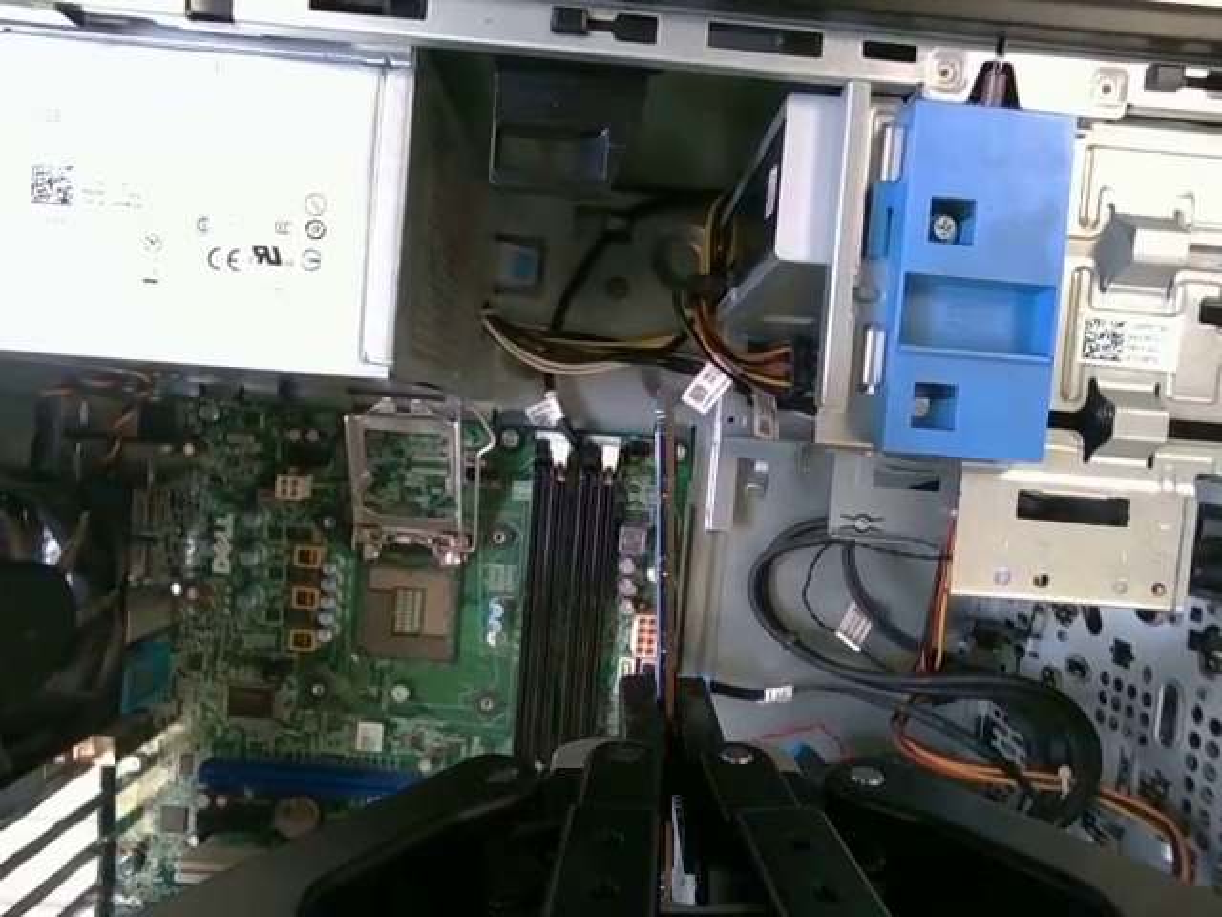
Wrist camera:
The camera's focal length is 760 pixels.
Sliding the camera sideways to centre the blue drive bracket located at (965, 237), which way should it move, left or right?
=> right
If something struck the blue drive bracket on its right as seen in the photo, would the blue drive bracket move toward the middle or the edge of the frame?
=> the middle
